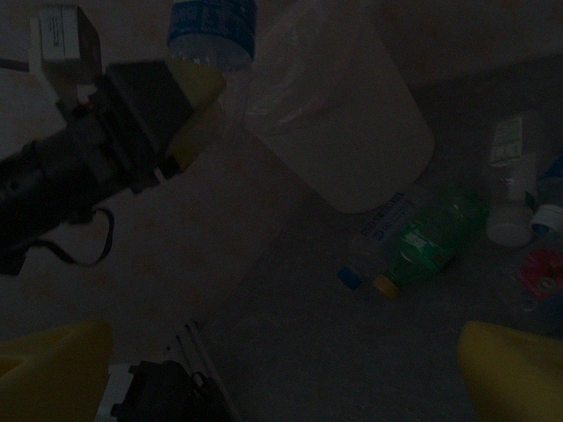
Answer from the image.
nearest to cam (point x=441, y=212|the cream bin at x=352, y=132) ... Point x=441, y=212
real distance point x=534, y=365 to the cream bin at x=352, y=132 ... 0.436 meters
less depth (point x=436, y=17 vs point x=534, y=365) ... Point x=534, y=365
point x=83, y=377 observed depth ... 0.081 meters
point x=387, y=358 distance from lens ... 0.375 meters
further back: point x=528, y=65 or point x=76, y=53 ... Point x=528, y=65
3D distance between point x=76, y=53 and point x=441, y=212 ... 0.369 meters
